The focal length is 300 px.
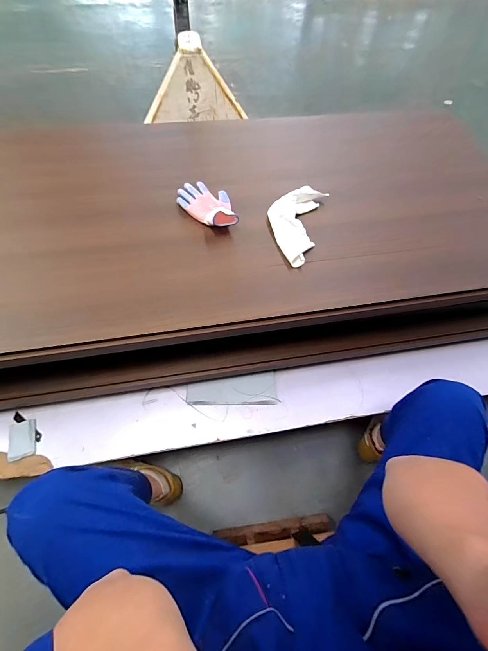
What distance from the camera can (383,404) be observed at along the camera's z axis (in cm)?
79.5

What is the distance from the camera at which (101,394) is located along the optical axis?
2.473 feet

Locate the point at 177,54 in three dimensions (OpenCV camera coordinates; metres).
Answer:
(-0.250, -1.021, 1.112)

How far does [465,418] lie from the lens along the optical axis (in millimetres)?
485

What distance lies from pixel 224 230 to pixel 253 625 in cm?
66.6

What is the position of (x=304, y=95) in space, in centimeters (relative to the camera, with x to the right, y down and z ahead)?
(38.3, -146.6, 188.5)

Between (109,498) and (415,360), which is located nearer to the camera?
(109,498)

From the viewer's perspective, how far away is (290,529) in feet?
2.470

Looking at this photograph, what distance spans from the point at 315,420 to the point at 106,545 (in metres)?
0.510

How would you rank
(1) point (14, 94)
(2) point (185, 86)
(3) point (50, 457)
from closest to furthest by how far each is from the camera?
(3) point (50, 457)
(2) point (185, 86)
(1) point (14, 94)

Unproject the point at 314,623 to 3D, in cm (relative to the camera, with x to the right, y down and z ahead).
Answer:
(5.8, 24.6, 24.4)

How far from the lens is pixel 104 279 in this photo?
1.089 m

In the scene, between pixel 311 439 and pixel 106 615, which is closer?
pixel 106 615

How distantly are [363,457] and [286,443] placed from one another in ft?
0.720

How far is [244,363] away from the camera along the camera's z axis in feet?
2.643

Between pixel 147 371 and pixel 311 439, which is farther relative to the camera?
pixel 311 439

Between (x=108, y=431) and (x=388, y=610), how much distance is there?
65.8cm

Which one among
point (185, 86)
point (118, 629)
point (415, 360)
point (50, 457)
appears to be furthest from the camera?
point (185, 86)

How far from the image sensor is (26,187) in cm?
99.3

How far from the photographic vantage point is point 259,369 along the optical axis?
799mm

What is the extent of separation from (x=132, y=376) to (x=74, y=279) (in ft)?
1.546

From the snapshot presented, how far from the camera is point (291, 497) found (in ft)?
2.700

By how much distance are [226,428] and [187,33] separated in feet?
4.765
